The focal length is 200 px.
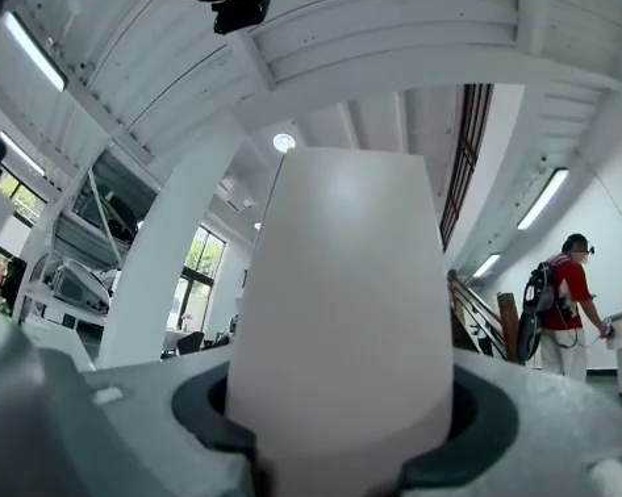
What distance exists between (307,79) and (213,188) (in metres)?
1.076

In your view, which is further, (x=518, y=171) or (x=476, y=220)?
(x=476, y=220)

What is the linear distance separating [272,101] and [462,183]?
3269 millimetres

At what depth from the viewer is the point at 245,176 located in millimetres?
6923

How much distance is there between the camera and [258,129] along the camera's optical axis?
1.576 meters

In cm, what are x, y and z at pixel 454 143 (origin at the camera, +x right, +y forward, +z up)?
(416.0, 448.7, 312.2)

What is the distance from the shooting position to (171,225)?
3.395 ft

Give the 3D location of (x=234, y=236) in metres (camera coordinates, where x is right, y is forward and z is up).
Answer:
(-3.351, 8.590, 0.527)

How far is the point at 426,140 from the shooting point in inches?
195.29

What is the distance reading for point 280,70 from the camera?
1290 millimetres

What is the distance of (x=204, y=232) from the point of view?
7.525 meters

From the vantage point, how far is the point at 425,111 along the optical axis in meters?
4.173

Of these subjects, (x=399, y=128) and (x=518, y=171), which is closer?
(x=518, y=171)

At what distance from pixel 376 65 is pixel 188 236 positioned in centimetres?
167.2

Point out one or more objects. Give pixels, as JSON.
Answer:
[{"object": "folder", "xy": [339, 325]}]

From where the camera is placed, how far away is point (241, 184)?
24.017 feet

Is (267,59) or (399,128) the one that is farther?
(399,128)

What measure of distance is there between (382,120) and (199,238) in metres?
7.529
